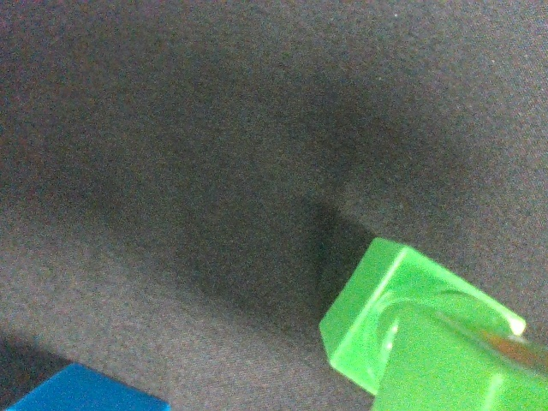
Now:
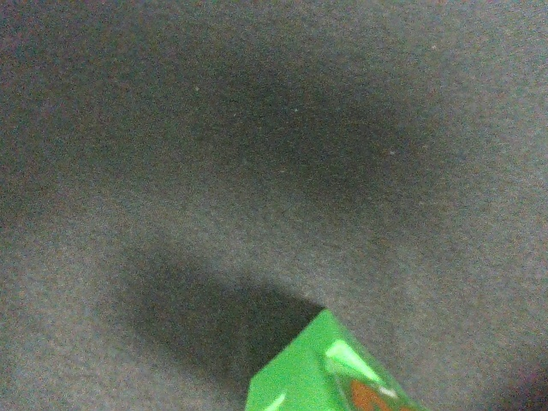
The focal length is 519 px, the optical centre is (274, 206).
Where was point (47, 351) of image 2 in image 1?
[137, 255]
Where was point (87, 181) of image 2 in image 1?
[181, 84]
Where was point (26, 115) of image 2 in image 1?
[121, 16]
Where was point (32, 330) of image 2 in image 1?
[122, 234]
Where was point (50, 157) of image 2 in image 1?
[144, 60]
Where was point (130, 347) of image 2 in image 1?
[220, 253]
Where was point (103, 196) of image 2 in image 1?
[196, 100]
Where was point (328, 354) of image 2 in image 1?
moved
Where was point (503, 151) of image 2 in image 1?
out of view
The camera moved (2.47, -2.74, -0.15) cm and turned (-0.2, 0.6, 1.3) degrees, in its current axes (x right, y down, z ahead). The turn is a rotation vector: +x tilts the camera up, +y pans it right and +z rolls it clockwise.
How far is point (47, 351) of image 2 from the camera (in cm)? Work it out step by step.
Same point in image 1: (137, 255)
Lens distortion: small
Without the rotation = (137, 255) rotated by (0.2, -0.6, -1.3) degrees = (132, 256)
Disparity in y = 256 - 351 = -95 px
Pixels from centre = 256 - 206 = 50 px
Depth = (focal length × move down - pixels from centre × move ahead) / disparity = (519 × (-2.74) - 50 × (-0.15)) / (-95) = (-1422.06 - (-7.5)) / (-95) = -1414.56 / (-95) = 14.9 cm
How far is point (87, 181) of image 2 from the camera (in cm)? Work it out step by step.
Same point in image 1: (181, 84)
Lens distortion: small
Without the rotation = (181, 84) rotated by (0.2, -0.6, -1.3) degrees = (173, 84)
Disparity in y = 84 - 181 = -97 px
Pixels from centre = 84 - 206 = -122 px
Depth = (focal length × move down - pixels from centre × move ahead) / disparity = (519 × (-2.74) - (-122) × (-0.15)) / (-97) = (-1422.06 - 18.3) / (-97) = -1440.36 / (-97) = 14.8 cm
